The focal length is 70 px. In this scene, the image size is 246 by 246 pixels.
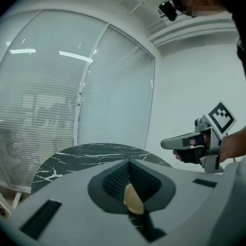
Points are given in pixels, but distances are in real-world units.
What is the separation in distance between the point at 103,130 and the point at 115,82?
0.577 metres

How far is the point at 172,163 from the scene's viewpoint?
2.916 ft

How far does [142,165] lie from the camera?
84 millimetres

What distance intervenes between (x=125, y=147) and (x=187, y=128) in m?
0.913

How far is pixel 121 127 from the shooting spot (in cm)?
92.9

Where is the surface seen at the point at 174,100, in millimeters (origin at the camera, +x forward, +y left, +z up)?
(980, -829, 372)

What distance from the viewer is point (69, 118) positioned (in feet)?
1.939

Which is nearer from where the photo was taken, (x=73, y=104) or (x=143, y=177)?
(x=143, y=177)

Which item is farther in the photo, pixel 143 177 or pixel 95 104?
pixel 95 104

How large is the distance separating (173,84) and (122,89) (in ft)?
3.043

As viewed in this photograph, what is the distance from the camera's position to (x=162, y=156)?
1.020 metres

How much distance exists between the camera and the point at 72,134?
0.618 m

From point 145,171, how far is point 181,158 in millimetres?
168

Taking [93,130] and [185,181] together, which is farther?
[93,130]

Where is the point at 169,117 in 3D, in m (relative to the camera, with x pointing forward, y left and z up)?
(1.019, -0.733, 0.088)

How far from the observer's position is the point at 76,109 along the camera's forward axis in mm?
608

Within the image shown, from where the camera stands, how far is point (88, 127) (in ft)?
2.312
